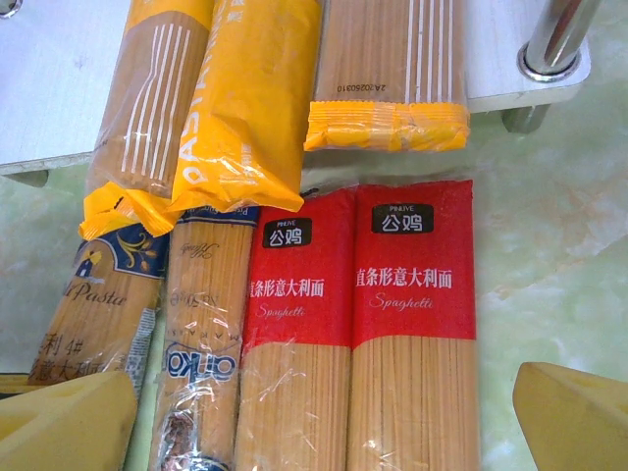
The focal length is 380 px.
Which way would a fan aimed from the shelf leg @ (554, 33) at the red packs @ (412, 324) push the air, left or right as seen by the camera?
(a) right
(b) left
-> b
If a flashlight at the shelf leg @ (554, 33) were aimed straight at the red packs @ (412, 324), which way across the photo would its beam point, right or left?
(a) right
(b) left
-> b
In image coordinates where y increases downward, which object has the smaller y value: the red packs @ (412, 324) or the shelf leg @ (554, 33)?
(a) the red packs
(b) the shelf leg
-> b
